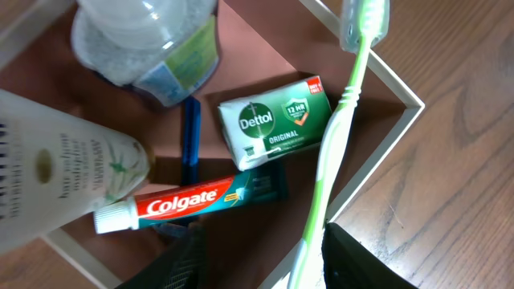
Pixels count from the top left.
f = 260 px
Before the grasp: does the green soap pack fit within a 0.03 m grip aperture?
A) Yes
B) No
B
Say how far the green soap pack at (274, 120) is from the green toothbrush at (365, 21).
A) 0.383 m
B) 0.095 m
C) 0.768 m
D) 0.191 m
B
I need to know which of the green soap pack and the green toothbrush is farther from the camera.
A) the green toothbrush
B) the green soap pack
B
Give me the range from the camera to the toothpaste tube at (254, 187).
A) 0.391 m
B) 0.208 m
B
